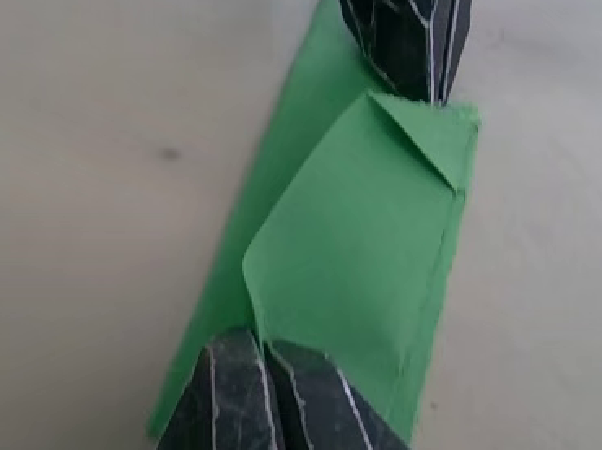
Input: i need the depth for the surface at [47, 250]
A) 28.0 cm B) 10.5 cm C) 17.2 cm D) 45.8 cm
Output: B
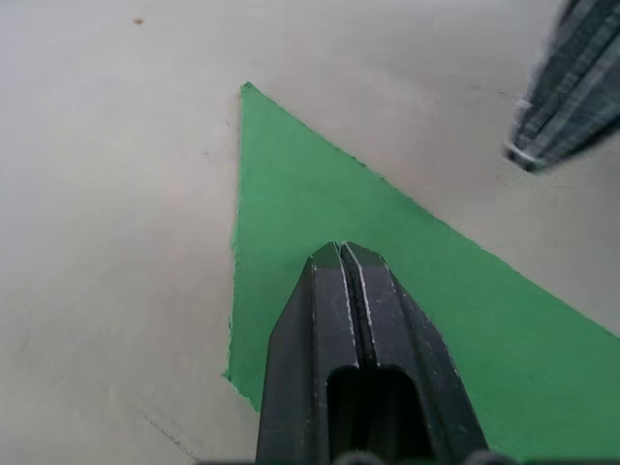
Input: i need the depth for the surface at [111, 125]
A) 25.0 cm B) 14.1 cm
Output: B
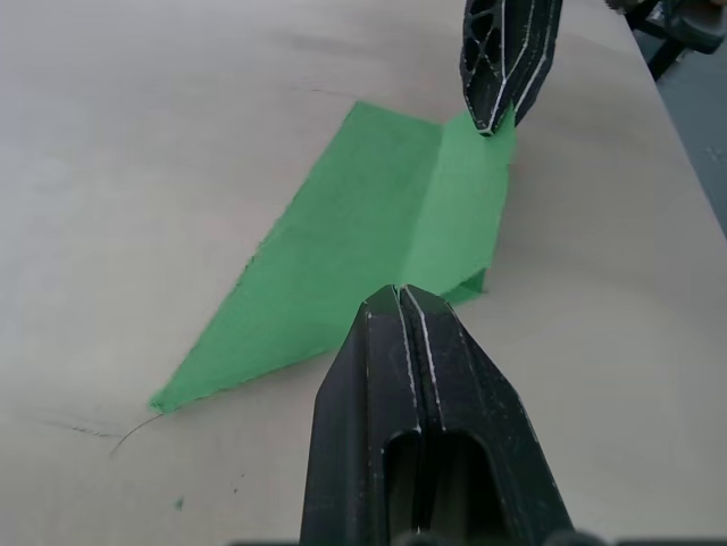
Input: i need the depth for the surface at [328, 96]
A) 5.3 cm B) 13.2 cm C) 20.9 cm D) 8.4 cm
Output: C
